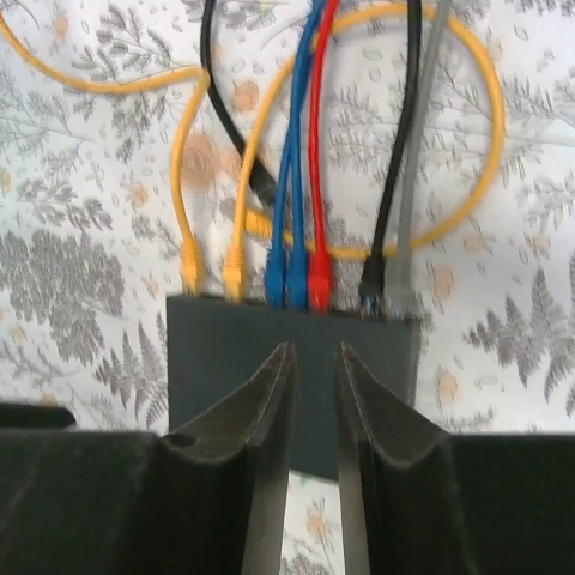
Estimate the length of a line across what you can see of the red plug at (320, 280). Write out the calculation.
Real size: about 3.4 cm
Opposite edges: (320, 253), (320, 312)
Apparent size = 312 - 253 = 59 px
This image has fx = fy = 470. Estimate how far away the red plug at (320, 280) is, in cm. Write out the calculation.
Depth = focal length * real size / apparent size = 470 * 3.4 / 59 = 27.1 cm
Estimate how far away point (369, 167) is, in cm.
26.7
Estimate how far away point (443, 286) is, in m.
0.259
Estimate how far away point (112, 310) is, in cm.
35.7
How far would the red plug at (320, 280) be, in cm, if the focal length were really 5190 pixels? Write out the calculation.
Depth = focal length * real size / apparent size = 5190 * 3.4 / 59 = 299.1 cm
